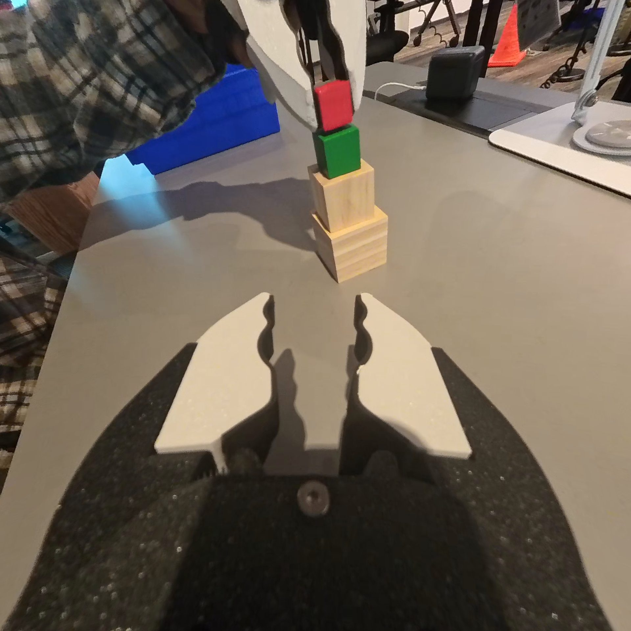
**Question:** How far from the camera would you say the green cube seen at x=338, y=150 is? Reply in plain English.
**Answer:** The depth of the green cube seen at x=338, y=150 is 17.6 cm.

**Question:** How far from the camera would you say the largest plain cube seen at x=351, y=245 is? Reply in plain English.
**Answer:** The depth of the largest plain cube seen at x=351, y=245 is 22.3 cm.

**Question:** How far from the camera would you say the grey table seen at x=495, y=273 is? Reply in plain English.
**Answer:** The depth of the grey table seen at x=495, y=273 is 22.3 cm.

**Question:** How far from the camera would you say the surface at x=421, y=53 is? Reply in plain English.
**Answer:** The depth of the surface at x=421, y=53 is 350.9 cm.

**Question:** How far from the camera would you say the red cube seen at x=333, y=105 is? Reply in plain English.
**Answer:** The depth of the red cube seen at x=333, y=105 is 16.2 cm.

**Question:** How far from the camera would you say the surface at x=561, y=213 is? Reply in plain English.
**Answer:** The depth of the surface at x=561, y=213 is 25.0 cm.

